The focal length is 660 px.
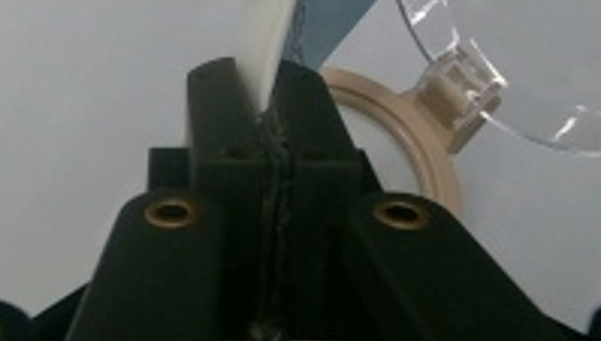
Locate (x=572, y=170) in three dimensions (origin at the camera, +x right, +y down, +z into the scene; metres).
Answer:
(0.112, -0.001, 0.294)

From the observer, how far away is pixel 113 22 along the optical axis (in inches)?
11.77

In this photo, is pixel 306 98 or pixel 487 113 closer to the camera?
pixel 306 98

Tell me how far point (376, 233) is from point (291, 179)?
0.048 feet

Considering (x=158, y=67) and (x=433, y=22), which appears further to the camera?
(x=158, y=67)

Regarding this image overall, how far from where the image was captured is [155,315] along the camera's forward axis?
62 mm

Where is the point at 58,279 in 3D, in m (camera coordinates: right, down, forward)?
(-0.100, 0.045, 0.263)

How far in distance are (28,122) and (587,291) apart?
9.58 inches

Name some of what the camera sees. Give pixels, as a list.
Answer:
- pale wooden ring [403, 122]

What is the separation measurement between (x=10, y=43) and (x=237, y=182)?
0.251 metres

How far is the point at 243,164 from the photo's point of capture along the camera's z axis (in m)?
0.086

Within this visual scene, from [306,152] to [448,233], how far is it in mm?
21

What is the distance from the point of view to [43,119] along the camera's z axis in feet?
0.928

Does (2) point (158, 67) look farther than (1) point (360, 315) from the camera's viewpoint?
Yes

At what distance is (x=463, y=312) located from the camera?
0.067 m

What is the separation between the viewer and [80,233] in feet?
0.884

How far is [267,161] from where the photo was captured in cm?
8.9

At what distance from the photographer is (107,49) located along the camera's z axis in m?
0.295
